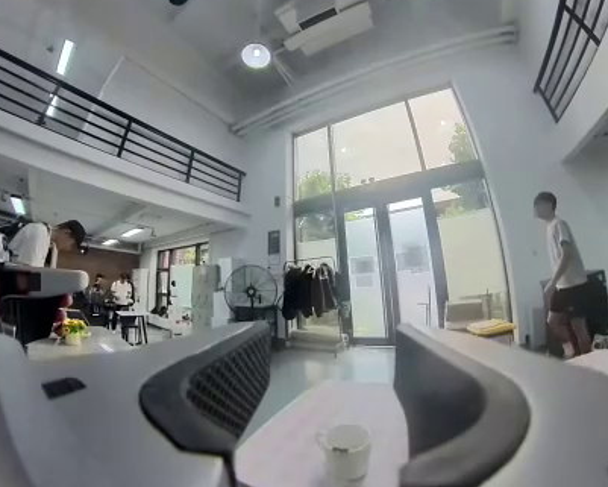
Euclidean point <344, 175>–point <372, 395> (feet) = 12.5
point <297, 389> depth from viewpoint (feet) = 7.5
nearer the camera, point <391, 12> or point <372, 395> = point <372, 395>
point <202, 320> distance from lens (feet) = 15.1
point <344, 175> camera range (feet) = 13.3
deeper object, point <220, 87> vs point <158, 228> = point <158, 228>
